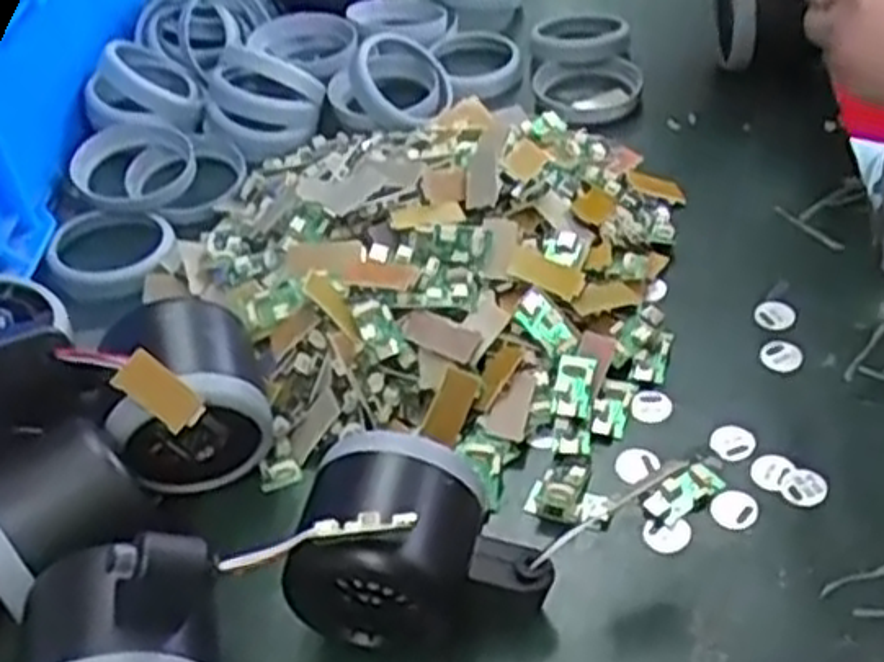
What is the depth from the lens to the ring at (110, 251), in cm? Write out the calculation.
Edges: (48, 247), (174, 246)
True span across the line of sight ≈ 6.0 cm
Apparent span = √((174 - 48)² + (247 - 246)²) = 126 px
Focal length ≈ 1040 px
Distance from the camera = focal length · true span / apparent span = 1040 · 6.0 / 126 = 49.5 cm
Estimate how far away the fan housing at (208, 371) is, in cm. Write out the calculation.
Edges: (186, 296), (186, 495)
True span across the line of sight ≈ 7.5 cm
Apparent span = 495 - 296 = 199 px
Distance from the camera = focal length · true span / apparent span = 1040 · 7.5 / 199 = 39.2 cm
